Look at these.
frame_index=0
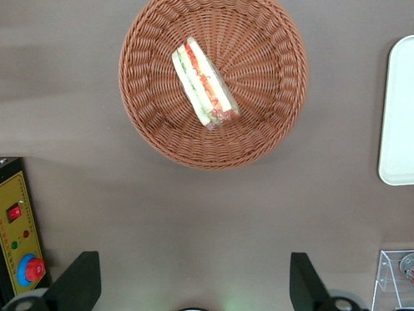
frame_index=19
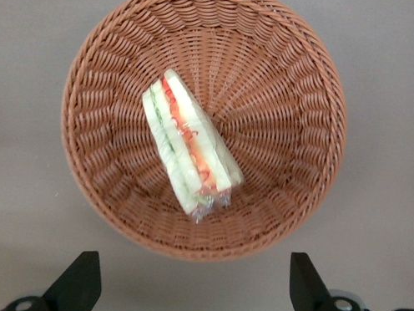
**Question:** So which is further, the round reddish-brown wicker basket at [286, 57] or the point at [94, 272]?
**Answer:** the round reddish-brown wicker basket at [286, 57]

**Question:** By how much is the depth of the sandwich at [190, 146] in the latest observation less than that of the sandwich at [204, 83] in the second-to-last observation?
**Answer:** 17.2 centimeters

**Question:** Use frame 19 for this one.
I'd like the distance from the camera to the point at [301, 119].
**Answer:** 36.4 centimeters

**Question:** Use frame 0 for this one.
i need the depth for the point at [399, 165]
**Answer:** 58.5 centimeters

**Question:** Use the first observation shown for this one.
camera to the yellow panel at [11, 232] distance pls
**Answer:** 58.1 centimeters

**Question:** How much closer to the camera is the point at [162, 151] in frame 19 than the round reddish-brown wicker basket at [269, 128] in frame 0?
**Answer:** 23.6 centimeters

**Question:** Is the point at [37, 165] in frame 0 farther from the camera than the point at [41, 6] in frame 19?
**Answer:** yes

